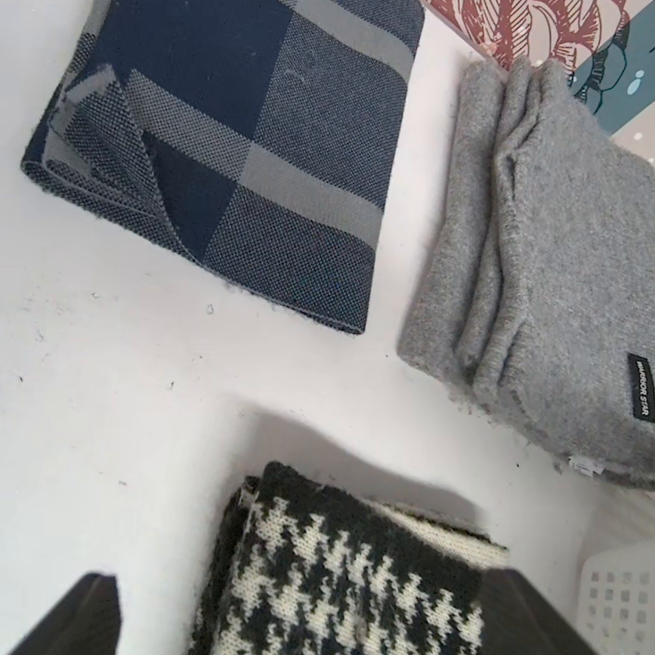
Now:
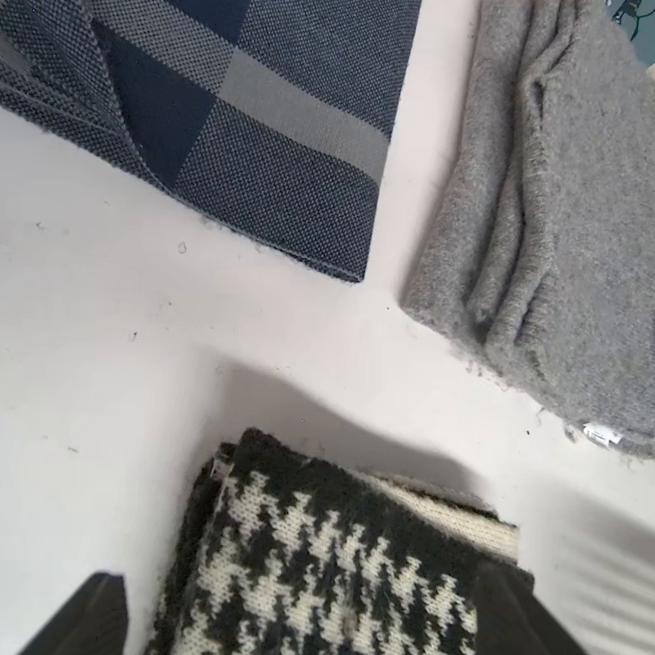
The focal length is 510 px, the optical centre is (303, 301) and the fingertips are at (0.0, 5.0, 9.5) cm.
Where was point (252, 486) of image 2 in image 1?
[275, 509]
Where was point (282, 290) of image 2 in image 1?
[295, 343]
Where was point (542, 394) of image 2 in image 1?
[526, 429]
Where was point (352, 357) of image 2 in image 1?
[358, 400]
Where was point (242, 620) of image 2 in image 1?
[270, 623]
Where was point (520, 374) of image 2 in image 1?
[506, 411]
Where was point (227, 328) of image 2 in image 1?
[249, 377]
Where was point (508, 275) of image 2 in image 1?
[489, 324]
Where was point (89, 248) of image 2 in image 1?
[135, 313]
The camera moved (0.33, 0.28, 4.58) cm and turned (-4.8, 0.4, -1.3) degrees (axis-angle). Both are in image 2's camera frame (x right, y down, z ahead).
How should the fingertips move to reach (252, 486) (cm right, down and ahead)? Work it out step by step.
In image 1: (275, 509)
Lens distortion: small, but non-square pixels can throw off triangulation
Estimated depth: about 20.5 cm
Right of the camera: about -2.0 cm
Down from the camera: about 7.0 cm
Offset = (right, down, depth) - fingertips = (-2.0, 7.0, 20.5) - (0.0, 5.0, 9.5) = (-2.0, 2.0, 11.0) cm
Between the fingers? no
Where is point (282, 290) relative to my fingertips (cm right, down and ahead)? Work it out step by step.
In image 1: (295, 343)
Lens distortion: small, but non-square pixels can throw off triangulation
Estimated depth: about 27.6 cm
Right of the camera = (x - centre x) * depth / focal length = (282 - 303) * 27.6 / 510 = -1.1 cm
Down from the camera = (y - centre y) * depth / focal length = (290 - 301) * 27.6 / 510 = -0.6 cm
Offset = (right, down, depth) - fingertips = (-1.1, -0.6, 27.6) - (0.0, 5.0, 9.5) = (-1.1, -5.6, 18.1) cm
Between the fingers? no
